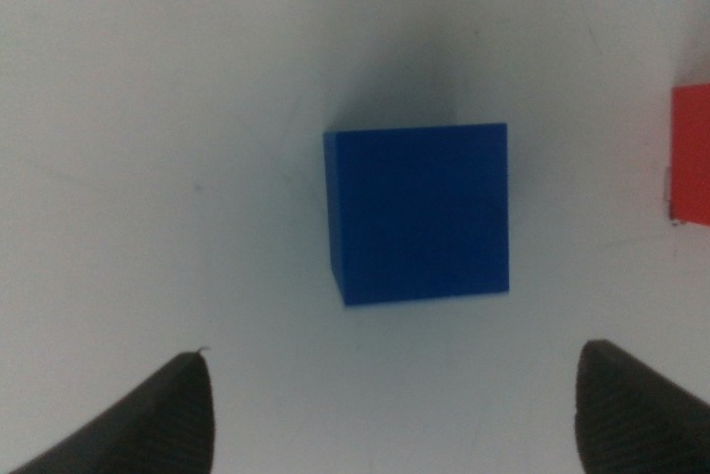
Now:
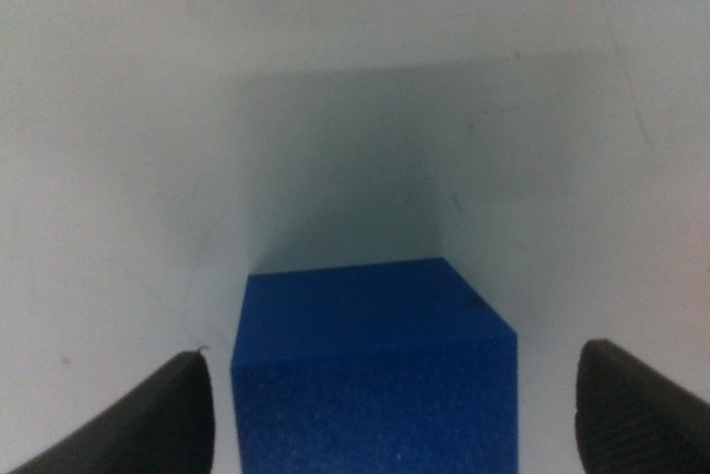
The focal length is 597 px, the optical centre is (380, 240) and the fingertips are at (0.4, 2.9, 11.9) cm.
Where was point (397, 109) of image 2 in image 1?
[426, 18]
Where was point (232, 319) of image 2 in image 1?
[310, 163]
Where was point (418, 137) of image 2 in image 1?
[441, 38]
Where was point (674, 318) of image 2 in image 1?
[623, 179]
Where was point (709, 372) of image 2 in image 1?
[652, 224]
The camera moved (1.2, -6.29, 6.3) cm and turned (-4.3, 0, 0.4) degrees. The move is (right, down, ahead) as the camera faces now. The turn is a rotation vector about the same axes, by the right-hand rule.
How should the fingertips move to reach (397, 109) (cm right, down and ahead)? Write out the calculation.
Match in image 1: (426, 18)
Lens distortion: small
Without the rotation = (426, 18) rotated by (4.3, 0, -0.4) degrees = (426, -35)
Disparity in y = -35 - 109 = -144 px
Pixels from centre = -35 - 240 = -275 px
Depth = (focal length * move down - pixels from centre * move ahead) / disparity = (597 * (-6.29) - (-275) * 6.3) / (-144) = (-3755.13 - (-1732.5)) / (-144) = -2022.63 / (-144) = 14.0 cm
Right of the camera = (x - centre x) * depth / focal length = (397 - 380) * 14.0 / 597 = 0.4 cm
Down from the camera = (y - centre y) * depth / focal length = (109 - 240) * 14.0 / 597 = -3.1 cm
Offset = (right, down, depth) - fingertips = (0.4, -3.1, 14.0) - (0.4, 2.9, 11.9) = (0.0, -6.0, 2.1) cm
Would closing now pinch that exact spot? no
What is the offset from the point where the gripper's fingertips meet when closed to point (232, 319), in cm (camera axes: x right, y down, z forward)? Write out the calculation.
Match in image 1: (310, 163)
Lens distortion: small
Without the rotation = (310, 163) rotated by (4.3, 0, -0.4) degrees = (308, 117)
Disparity in y = 117 - 319 = -202 px
Pixels from centre = 117 - 240 = -123 px
Depth = (focal length * move down - pixels from centre * move ahead) / disparity = (597 * (-6.29) - (-123) * 6.3) / (-202) = (-3755.13 - (-774.9)) / (-202) = -2980.23 / (-202) = 14.8 cm
Right of the camera = (x - centre x) * depth / focal length = (232 - 380) * 14.8 / 597 = -3.7 cm
Down from the camera = (y - centre y) * depth / focal length = (319 - 240) * 14.8 / 597 = 2.0 cm
Offset = (right, down, depth) - fingertips = (-3.7, 2.0, 14.8) - (0.4, 2.9, 11.9) = (-4.1, -0.9, 2.9) cm
Would closing now pinch that exact spot? no
